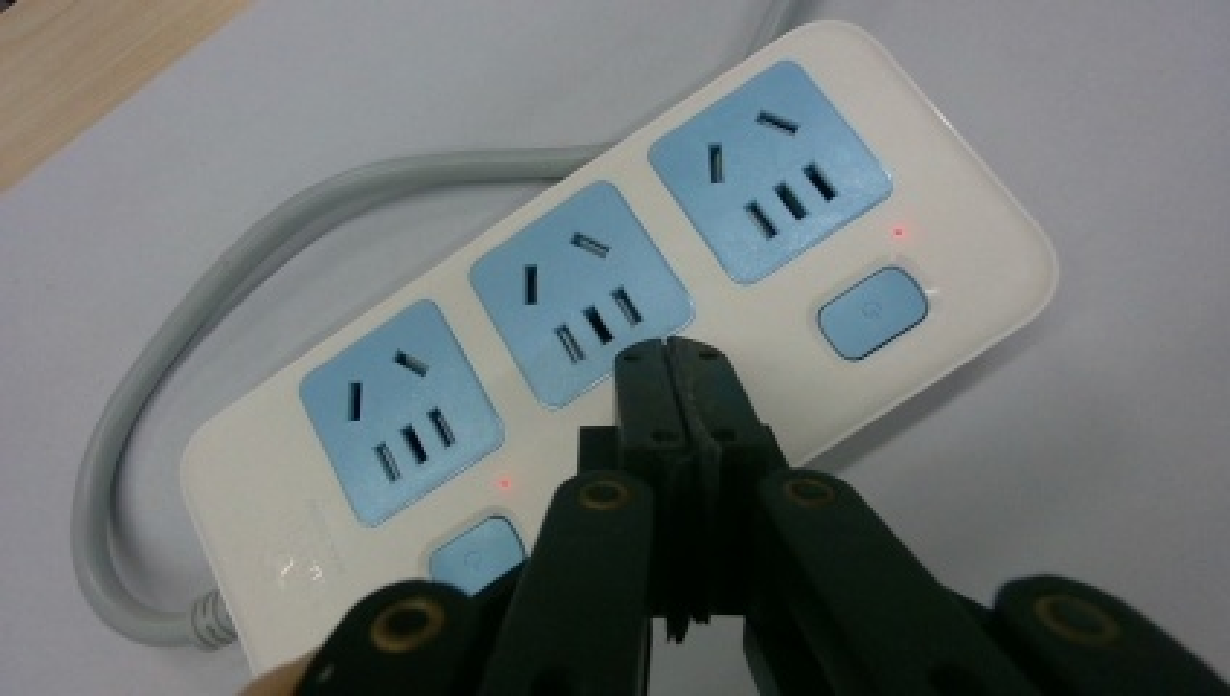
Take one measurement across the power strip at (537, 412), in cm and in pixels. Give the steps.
Actual span ~ 16.5 cm
Opposite edges: (229, 607), (965, 142)
Span in the image = sqrt((965 - 229)**2 + (607 - 142)**2) = 871 px
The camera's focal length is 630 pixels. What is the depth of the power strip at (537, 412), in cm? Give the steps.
Distance = focal length * actual span / span in the image = 630 * 16.5 / 871 = 11.9 cm
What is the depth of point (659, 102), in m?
0.16
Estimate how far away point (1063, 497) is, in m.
0.13
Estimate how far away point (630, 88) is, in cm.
16.1
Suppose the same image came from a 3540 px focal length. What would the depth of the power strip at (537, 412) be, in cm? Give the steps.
Distance = focal length * actual span / span in the image = 3540 * 16.5 / 871 = 67.1 cm
